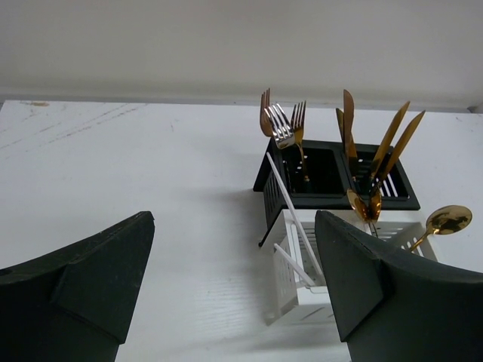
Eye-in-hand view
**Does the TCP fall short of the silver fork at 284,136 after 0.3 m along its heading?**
no

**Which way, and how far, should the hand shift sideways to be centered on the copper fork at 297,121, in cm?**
7.6 cm right

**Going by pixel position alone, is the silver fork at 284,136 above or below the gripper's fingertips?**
above

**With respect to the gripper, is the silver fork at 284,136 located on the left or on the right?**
right

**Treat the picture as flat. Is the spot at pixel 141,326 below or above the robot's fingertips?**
below

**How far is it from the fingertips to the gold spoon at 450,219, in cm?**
~29.9 cm

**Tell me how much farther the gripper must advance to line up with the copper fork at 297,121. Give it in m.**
~0.219 m

